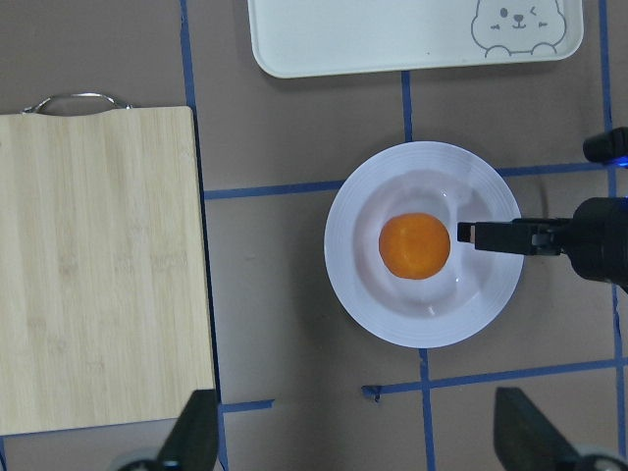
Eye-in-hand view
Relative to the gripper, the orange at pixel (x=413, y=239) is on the right.
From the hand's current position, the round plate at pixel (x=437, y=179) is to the right.
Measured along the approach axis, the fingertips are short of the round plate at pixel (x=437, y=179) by 358 millimeters.
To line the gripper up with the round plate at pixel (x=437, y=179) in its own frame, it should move 119 millimeters right and 82 millimeters up.
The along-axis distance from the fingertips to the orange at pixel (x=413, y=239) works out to 300 millimeters.
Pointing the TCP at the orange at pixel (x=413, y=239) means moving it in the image up.
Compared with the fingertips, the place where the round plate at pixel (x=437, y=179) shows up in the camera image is higher.
